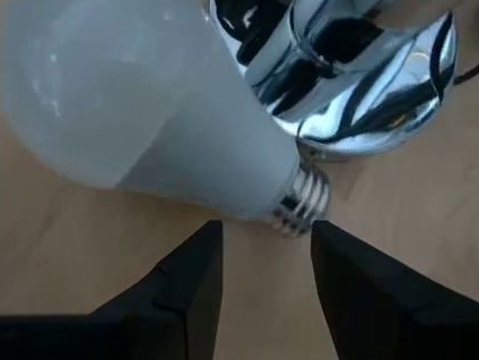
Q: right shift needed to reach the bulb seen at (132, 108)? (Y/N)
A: N
